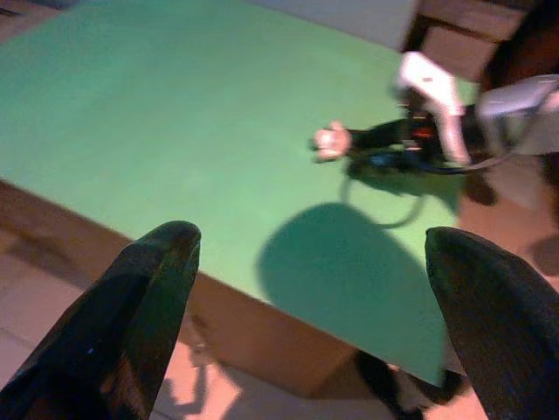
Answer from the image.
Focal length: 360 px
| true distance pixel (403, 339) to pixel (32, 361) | 0.28 m |
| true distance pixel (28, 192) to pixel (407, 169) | 0.37 m |
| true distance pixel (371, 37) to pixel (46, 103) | 0.45 m |
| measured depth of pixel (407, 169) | 0.36 m |
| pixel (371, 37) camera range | 0.55 m |
